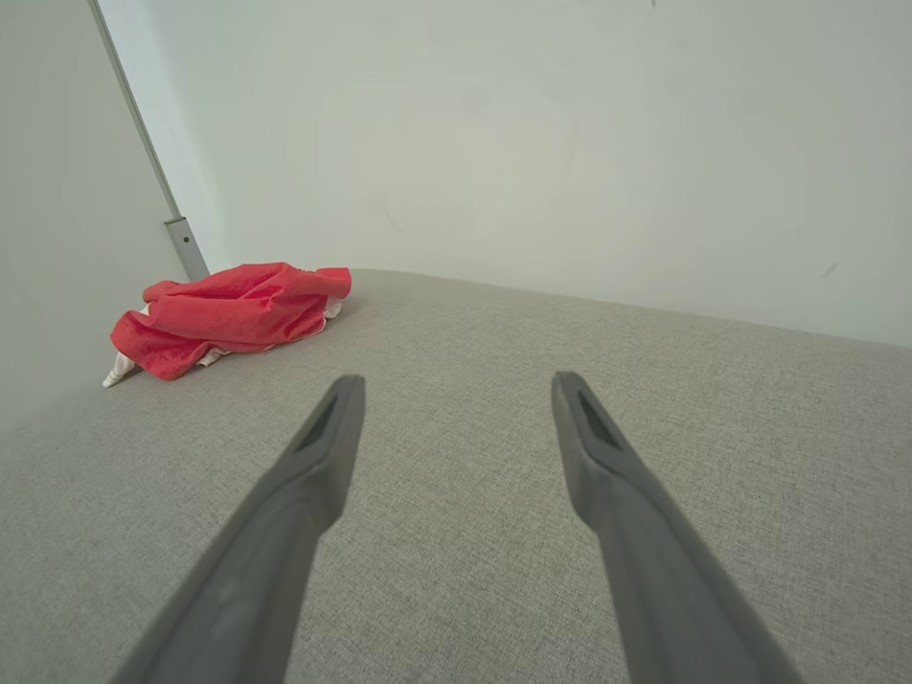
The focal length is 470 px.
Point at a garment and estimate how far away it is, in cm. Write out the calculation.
Pixel: (231, 316)
Edge pixels: (115, 347), (349, 273)
Span in the image = √((349 - 115)² + (347 - 273)²) = 245 px
Real span ≈ 20.7 cm
Distance from the camera = focal length × real span / span in the image = 470 × 20.7 / 245 = 39.7 cm
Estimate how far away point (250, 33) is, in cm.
72.5
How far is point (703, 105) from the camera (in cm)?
44.4
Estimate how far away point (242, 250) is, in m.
1.04
